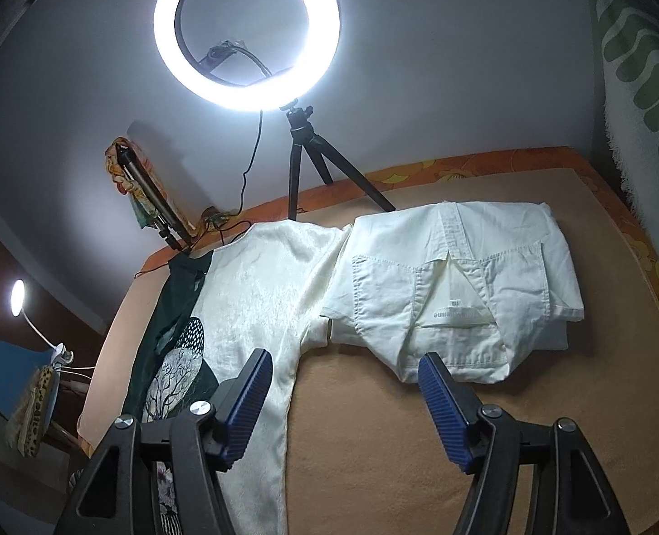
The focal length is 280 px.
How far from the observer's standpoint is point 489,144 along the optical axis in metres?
0.414

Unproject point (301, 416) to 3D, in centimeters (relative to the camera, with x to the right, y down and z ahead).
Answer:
(-2.9, 14.3, 24.8)

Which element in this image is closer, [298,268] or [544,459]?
[544,459]

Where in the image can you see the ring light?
(246,38)

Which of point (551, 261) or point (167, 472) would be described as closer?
point (551, 261)

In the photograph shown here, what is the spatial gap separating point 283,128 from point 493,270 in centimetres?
39.7

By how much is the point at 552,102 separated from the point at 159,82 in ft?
2.247

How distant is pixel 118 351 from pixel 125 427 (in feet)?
1.999

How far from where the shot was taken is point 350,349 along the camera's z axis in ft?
0.912

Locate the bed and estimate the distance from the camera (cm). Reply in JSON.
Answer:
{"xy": [400, 464], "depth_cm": 18.4}

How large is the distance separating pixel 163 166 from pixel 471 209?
59.0cm

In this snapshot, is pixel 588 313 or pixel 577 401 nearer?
pixel 577 401

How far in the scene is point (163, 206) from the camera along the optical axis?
1.786ft

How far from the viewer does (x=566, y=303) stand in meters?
0.171

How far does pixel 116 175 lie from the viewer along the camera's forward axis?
1.485 ft

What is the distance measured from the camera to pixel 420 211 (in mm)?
322

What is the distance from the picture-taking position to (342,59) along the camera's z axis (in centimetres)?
35.6

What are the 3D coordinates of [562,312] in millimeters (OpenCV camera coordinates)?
(186, 34, 169)

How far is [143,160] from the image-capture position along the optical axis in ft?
1.601
